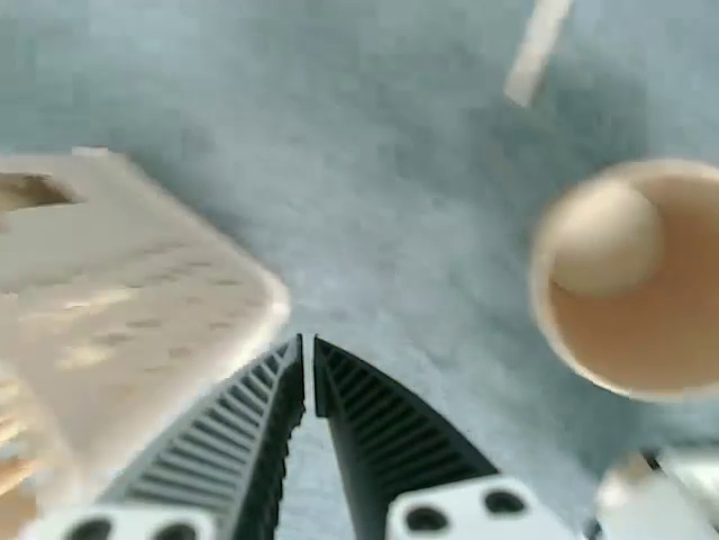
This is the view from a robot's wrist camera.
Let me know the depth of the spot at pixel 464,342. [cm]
24.1 centimeters

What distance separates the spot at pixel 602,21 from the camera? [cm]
19.3 centimeters

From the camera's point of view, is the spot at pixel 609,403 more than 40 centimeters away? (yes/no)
No

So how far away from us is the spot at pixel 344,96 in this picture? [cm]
21.3 centimeters

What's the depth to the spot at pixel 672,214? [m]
0.209 meters

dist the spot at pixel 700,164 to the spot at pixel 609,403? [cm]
11.3 centimeters

